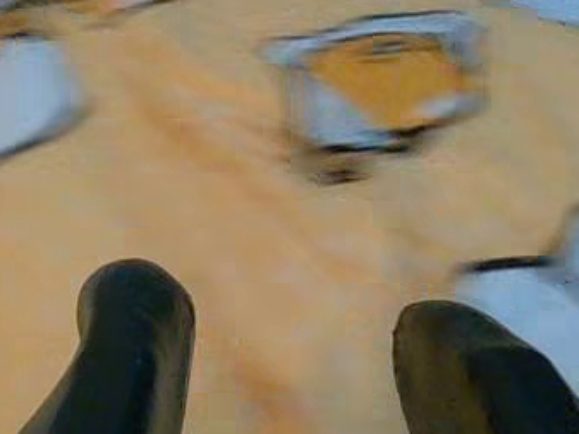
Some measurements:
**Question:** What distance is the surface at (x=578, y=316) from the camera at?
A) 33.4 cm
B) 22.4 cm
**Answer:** A)

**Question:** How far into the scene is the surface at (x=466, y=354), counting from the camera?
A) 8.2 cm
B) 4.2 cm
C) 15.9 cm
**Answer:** A)

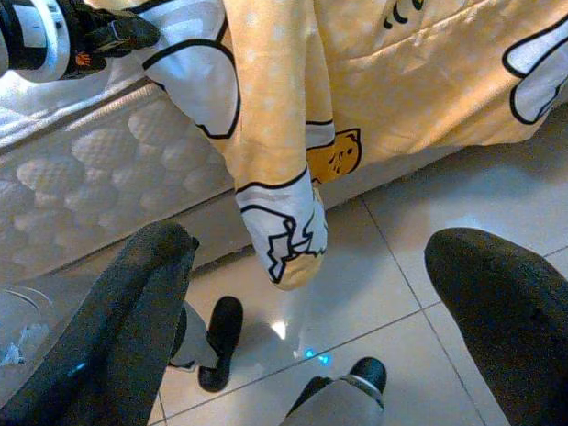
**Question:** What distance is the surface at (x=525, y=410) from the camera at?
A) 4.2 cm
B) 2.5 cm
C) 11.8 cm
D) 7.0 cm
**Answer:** D)

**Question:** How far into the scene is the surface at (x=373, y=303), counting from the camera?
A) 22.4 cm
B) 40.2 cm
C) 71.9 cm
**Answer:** C)

